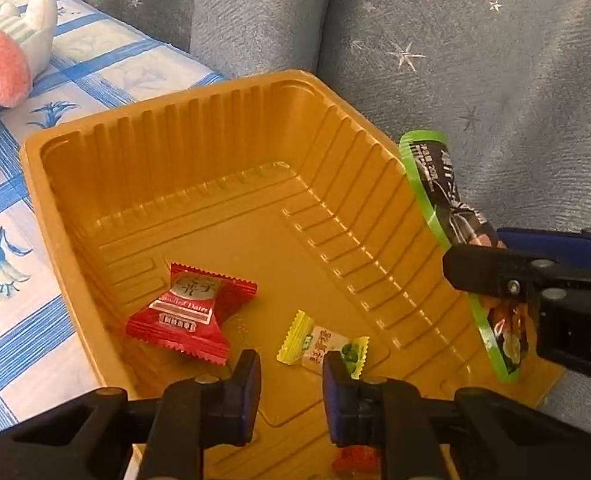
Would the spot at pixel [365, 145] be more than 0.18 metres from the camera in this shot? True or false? True.
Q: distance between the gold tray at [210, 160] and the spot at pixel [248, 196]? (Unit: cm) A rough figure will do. Best guess: 4 centimetres.
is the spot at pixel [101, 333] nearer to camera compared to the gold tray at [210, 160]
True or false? True.
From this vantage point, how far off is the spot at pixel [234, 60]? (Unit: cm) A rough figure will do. I'd estimate 39 centimetres.
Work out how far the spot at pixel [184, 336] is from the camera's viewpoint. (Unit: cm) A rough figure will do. It's about 20 centimetres away.
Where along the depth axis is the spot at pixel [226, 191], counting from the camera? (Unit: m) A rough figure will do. Roughly 0.32 metres from the viewpoint.
